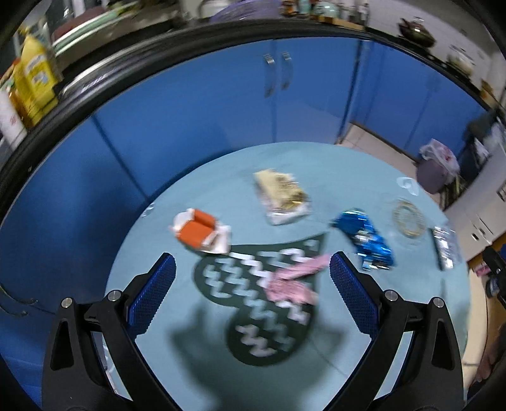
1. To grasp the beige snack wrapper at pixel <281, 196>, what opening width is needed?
~53 mm
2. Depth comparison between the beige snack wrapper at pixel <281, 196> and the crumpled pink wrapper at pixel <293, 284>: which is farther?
the beige snack wrapper
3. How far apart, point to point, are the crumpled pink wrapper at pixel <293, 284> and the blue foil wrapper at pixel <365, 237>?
~98 mm
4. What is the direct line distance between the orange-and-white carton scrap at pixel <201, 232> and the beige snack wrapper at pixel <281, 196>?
~102 mm
